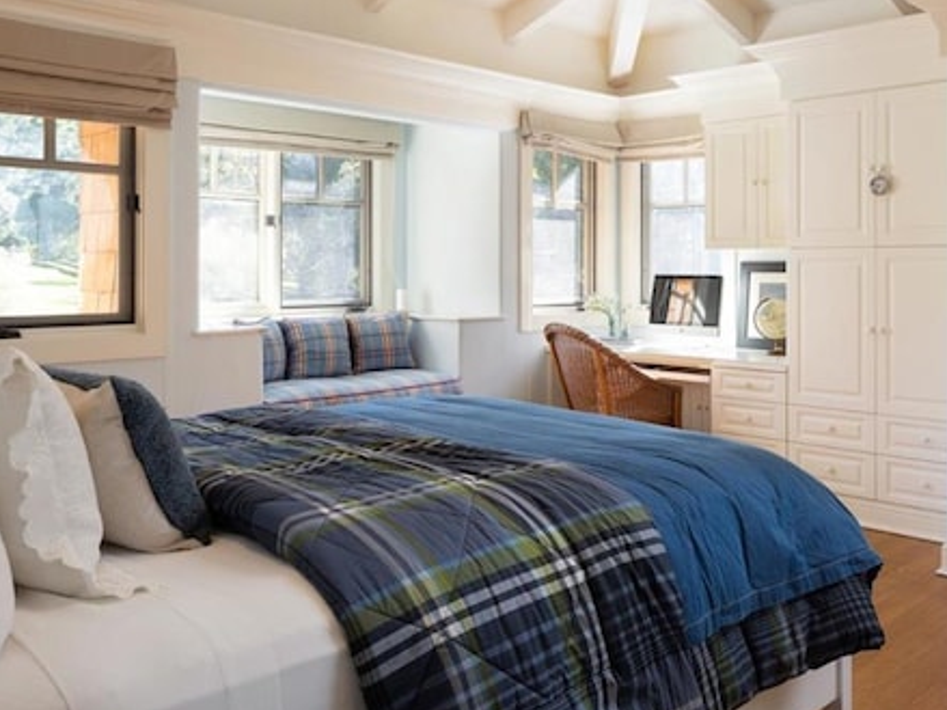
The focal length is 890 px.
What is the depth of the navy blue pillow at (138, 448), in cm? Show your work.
Edges: (45, 367), (206, 544)
Physical span ≈ 41.4 cm
Span in the image = √((206 − 45)² + (544 − 367)²) = 239 px
Distance from the camera = focal length × physical span / span in the image = 890 × 41.4 / 239 = 154.2 cm
